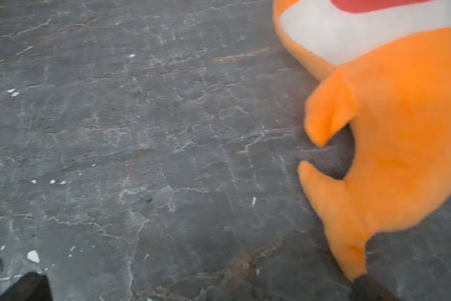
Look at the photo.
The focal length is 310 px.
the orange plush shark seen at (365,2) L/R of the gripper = Right.
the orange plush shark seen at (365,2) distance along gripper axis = 133 mm.
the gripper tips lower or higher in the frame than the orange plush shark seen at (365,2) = Lower.
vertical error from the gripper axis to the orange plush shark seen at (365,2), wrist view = 57 mm up.
